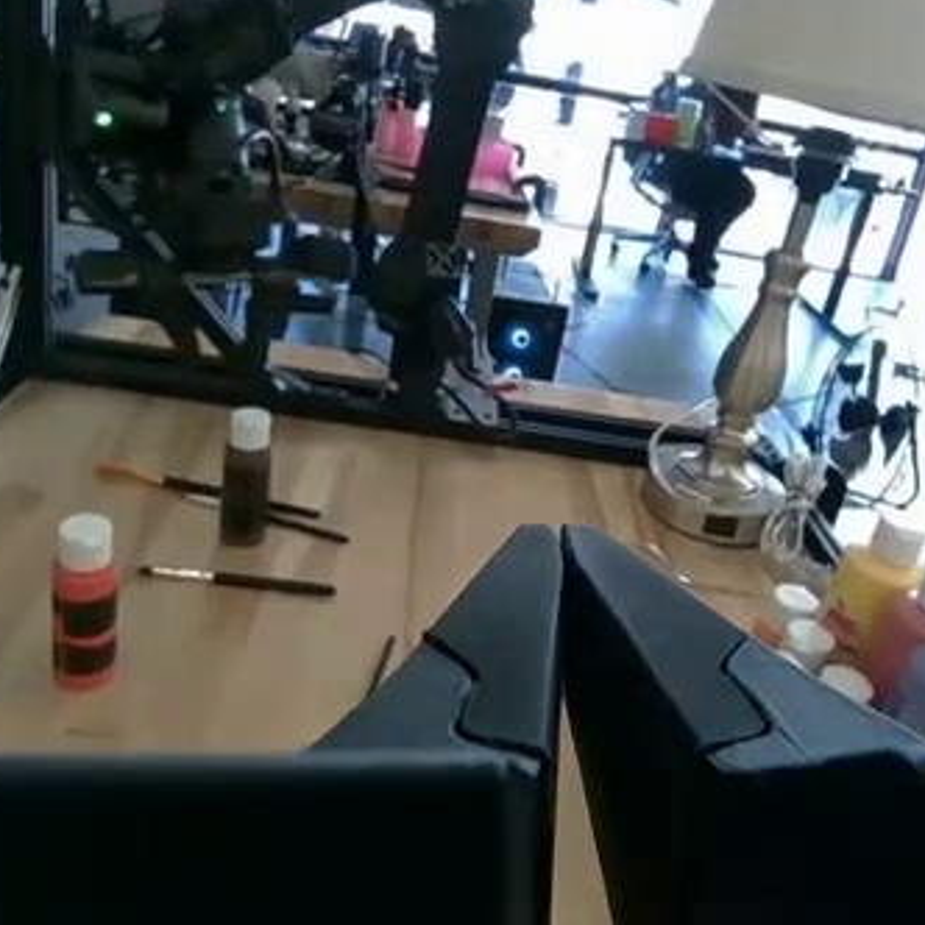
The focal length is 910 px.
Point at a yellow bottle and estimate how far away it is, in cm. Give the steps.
Location: (879, 575)
Opposite edges: (829, 629), (918, 525)
Size in pixels = √((918 − 829)² + (629 − 525)²) = 137 px
Real size ≈ 7.7 cm
Depth = focal length × real size ÷ size in pixels = 910 × 7.7 ÷ 137 = 51.1 cm
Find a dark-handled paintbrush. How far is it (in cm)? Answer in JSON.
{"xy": [249, 580], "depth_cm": 61.7}
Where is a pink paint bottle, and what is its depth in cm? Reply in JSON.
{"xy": [918, 622], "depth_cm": 46.1}
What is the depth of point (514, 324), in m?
2.562
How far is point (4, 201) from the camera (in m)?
0.773
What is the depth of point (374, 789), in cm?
3.5
